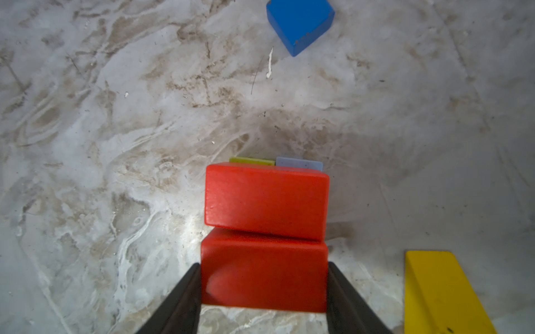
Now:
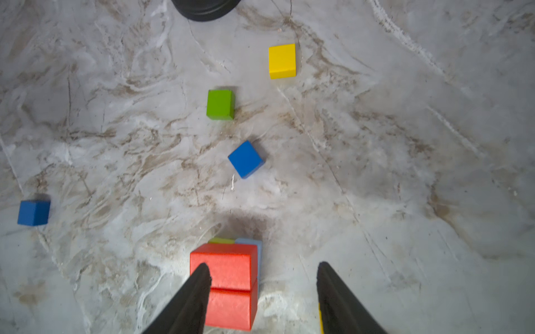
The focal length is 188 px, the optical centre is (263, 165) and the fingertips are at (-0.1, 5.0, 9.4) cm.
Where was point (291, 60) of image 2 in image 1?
out of view
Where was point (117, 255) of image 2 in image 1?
[79, 186]
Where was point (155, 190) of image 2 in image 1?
[133, 80]
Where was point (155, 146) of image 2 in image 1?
[128, 1]
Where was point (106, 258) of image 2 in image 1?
[62, 190]
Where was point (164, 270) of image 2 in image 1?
[156, 207]
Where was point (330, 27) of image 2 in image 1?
out of view
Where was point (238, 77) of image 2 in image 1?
out of view
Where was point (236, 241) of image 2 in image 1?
[277, 163]
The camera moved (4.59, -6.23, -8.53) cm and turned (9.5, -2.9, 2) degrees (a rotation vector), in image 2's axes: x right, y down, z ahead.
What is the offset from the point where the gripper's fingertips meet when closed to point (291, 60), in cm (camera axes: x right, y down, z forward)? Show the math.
Same point in image 1: out of view, so can't triangulate
Depth by eye: about 20.9 cm
Right of the camera: about 3.1 cm
Down from the camera: about -11.0 cm
From the fingertips = (right, down, depth) - fingertips = (3.1, -11.0, 20.9) - (-0.1, 5.0, 9.4) = (3.2, -16.0, 11.5) cm
Between the fingers? no
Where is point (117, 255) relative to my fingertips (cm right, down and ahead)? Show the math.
Same point in image 1: (79, 186)
Lens distortion: small, but non-square pixels can throw off triangulation
Depth by eye: about 24.1 cm
Right of the camera: about -18.8 cm
Down from the camera: about 10.9 cm
From the fingertips = (right, down, depth) - fingertips = (-18.8, 10.9, 24.1) - (-0.1, 5.0, 9.4) = (-18.7, 5.9, 14.7) cm
Between the fingers? no
